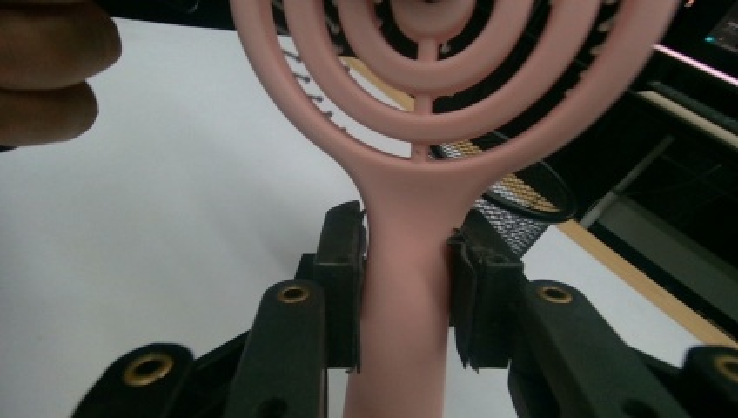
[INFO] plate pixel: not in the image
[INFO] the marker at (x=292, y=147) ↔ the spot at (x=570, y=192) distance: marker not visible
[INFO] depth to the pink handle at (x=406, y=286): 8.2cm
